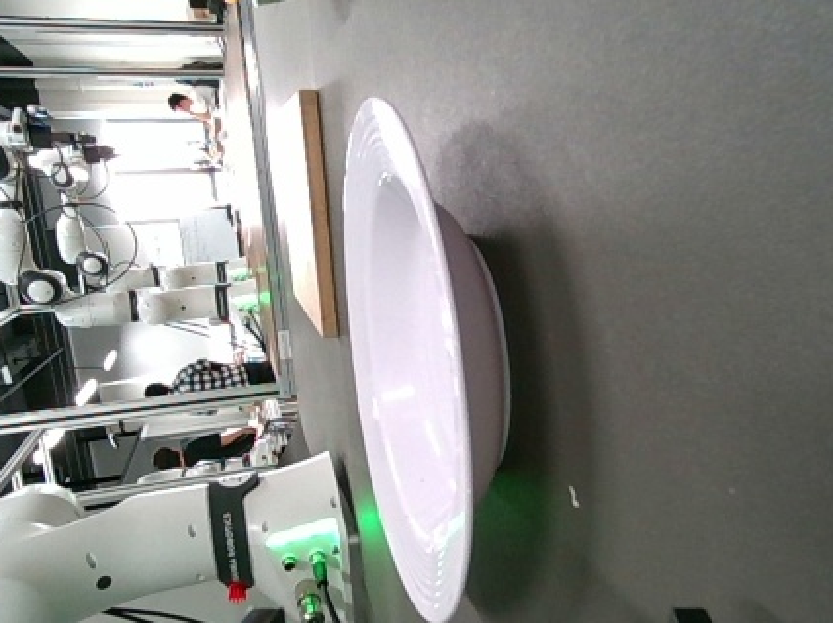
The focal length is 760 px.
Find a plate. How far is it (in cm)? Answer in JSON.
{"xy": [423, 309], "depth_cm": 36.4}
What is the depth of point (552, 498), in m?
0.262
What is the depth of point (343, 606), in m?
0.855
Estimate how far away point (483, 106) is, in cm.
27.8
